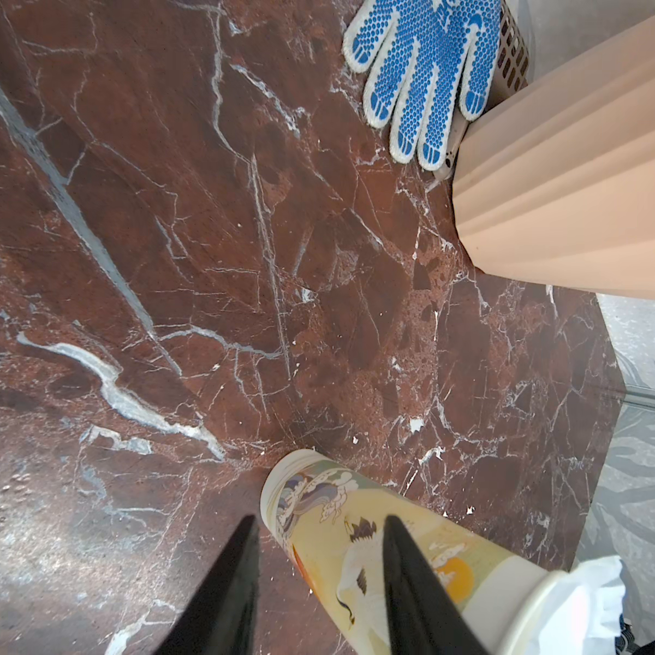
1. Still short of the cup @ <326, 545> after the jaws advance 40 millimetres straight ahead? (Y/N)
Y
2. How much should the hand move in the plane normal to the approach direction to point right at the cup @ <326, 545> (millimeters)? Use a full sentence.
To point right at the cup @ <326, 545>, I need to shift 4 millimetres right and 95 millimetres down.
